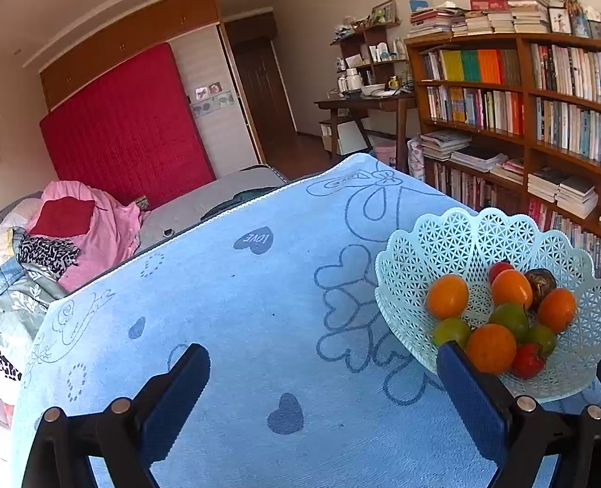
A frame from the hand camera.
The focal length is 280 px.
Question: Camera distance of point (106, 395)? Measure in cm.
Answer: 24.1 cm

Question: Please compare point (436, 150) and point (352, 84) and say which is nearer to the camera.
Answer: Point (436, 150)

Question: Estimate how far from the lens point (462, 338) is. Measure in cm.
Answer: 17.3 cm

Question: Depth-wise, point (212, 122) or point (251, 240): which comes first?
Answer: Point (251, 240)

Question: Is point (567, 254) more than 8 cm from where the picture was taken?
Answer: Yes

Question: distance point (567, 254) and point (436, 150)
Measure in cm.
Answer: 158.8 cm

